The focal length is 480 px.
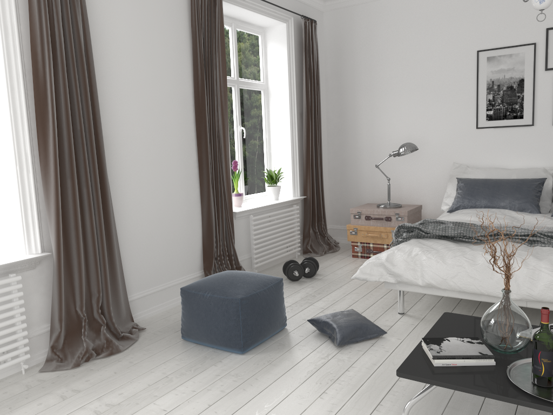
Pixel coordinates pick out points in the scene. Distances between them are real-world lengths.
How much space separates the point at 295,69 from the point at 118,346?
3612 millimetres

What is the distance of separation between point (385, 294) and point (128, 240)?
83.7 inches

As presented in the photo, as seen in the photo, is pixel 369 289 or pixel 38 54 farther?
pixel 369 289

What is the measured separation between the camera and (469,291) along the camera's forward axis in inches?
122

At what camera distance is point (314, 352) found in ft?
9.72

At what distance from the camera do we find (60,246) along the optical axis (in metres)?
2.91

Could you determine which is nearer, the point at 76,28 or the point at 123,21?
the point at 76,28

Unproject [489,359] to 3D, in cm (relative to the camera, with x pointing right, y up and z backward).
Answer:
(90, -64, -203)

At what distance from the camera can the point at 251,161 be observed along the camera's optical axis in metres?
5.39

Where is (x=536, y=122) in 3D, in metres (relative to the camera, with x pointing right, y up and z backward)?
(2.62, 0.86, -4.82)

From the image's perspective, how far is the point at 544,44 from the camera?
4.70 meters

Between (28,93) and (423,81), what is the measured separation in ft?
13.4

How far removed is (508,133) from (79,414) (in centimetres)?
463

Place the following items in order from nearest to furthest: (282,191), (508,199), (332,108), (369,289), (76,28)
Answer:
(76,28) → (369,289) → (508,199) → (282,191) → (332,108)

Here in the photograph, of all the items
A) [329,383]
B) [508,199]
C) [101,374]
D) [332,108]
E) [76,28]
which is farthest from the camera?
[332,108]

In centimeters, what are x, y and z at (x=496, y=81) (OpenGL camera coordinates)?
(228, 130, -497)

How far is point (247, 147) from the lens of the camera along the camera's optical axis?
17.4 feet

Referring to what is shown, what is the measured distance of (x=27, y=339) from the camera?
2.81m

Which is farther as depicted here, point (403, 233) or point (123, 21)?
point (403, 233)

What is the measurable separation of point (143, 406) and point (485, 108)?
14.5 feet

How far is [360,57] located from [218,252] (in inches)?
120

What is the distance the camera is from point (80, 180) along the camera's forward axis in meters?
3.06

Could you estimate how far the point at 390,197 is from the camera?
527 cm
